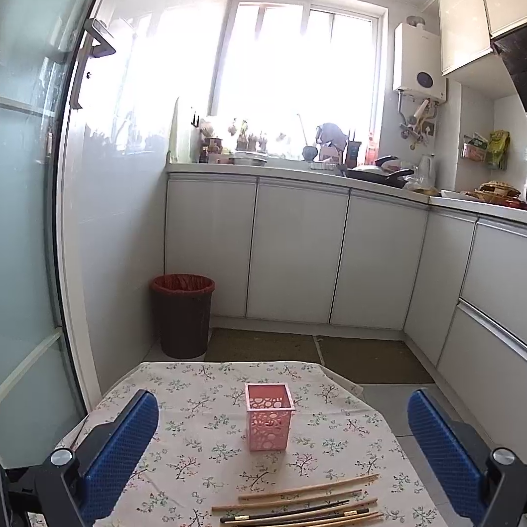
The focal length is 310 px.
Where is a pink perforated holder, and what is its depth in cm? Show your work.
Location: (261, 414)
Opposite edges: (247, 417), (290, 416)
Size in the image = sqrt((290 - 247)^2 + (417 - 416)^2) = 43 px
Physical size: about 7.1 cm
Distance from the camera = focal length * physical size / size in the image = 310 * 7.1 / 43 = 51.2 cm
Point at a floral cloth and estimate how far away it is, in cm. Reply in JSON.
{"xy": [197, 463], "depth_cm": 45.7}
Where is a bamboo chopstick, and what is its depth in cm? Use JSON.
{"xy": [369, 477], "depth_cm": 46.3}
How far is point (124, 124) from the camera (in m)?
0.715
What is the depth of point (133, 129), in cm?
78.0
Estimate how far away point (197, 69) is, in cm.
123.1
